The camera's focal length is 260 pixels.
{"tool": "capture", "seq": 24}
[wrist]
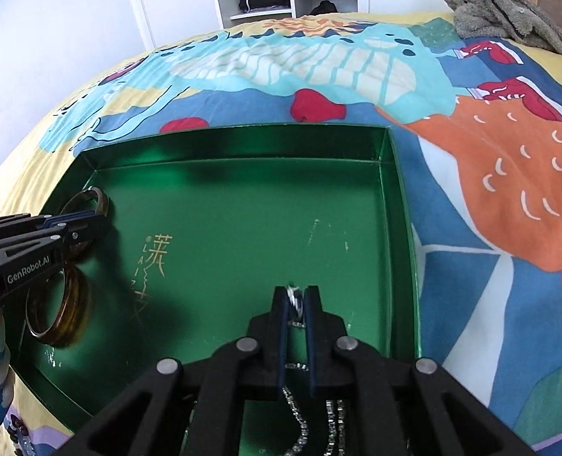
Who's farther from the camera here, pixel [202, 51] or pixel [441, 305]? Out of pixel [202, 51] and pixel [441, 305], the one further from the camera is pixel [202, 51].
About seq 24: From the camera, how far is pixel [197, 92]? Looking through the camera, pixel [197, 92] is about 0.293 metres away.
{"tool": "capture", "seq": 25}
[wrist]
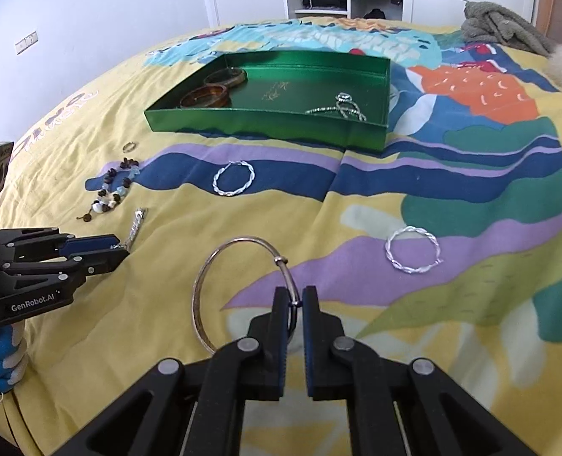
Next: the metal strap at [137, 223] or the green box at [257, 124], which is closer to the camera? In the comparison between the metal strap at [137, 223] and the green box at [257, 124], the closer to the camera is the metal strap.
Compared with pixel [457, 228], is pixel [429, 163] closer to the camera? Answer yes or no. no
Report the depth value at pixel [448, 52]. The depth of pixel [448, 52] is 0.423 metres.
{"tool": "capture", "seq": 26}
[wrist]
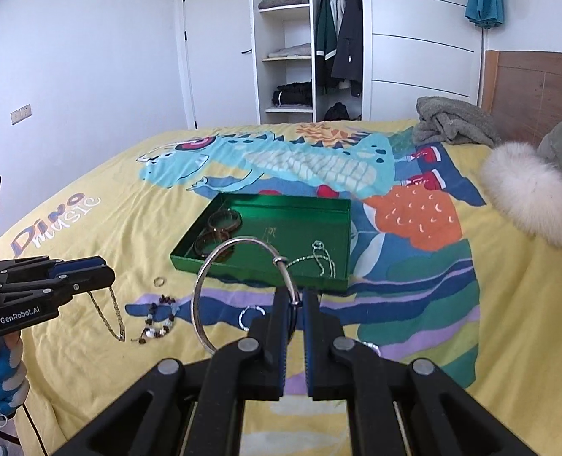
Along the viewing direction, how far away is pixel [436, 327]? From the viewpoint of this photo, pixel [436, 327] is 0.263 metres away.
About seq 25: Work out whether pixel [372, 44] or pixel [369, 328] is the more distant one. Comparing pixel [372, 44] with pixel [369, 328], the object at greater depth is pixel [372, 44].
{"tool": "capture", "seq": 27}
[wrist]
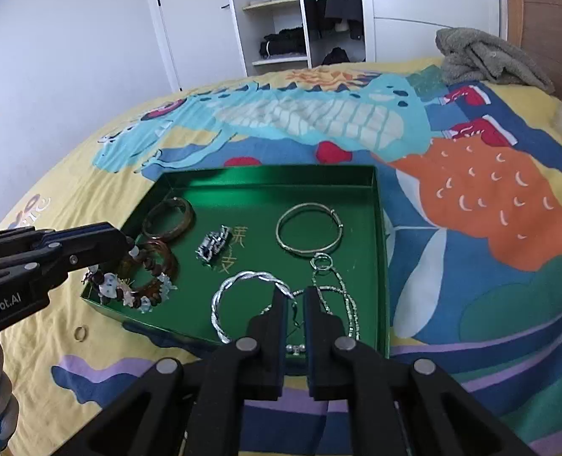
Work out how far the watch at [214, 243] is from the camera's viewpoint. The watch at [214, 243] appears at a camera distance of 0.265 metres.
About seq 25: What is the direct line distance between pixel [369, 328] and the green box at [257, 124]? The distance separating pixel [369, 328] and the green box at [257, 124] is roughly 0.216 metres.
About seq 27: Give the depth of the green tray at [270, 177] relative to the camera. The camera is separated from the green tray at [270, 177] by 0.324 metres.
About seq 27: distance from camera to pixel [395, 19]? The distance between the camera and pixel [395, 19] comes out to 0.858 metres.
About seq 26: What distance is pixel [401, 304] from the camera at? Pixel [401, 304] sits 0.322 metres from the camera.
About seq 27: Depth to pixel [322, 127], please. The camera is separated from pixel [322, 127] by 0.413 metres.
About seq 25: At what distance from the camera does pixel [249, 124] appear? Along the camera's viewing axis, pixel [249, 124] is 0.255 metres out.
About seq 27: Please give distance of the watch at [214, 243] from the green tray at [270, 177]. Measured in 3D, the distance from the watch at [214, 243] to the green tray at [270, 177] is 0.114 metres.
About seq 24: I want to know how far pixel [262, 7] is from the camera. Looking through the camera, pixel [262, 7] is about 1.040 metres away.
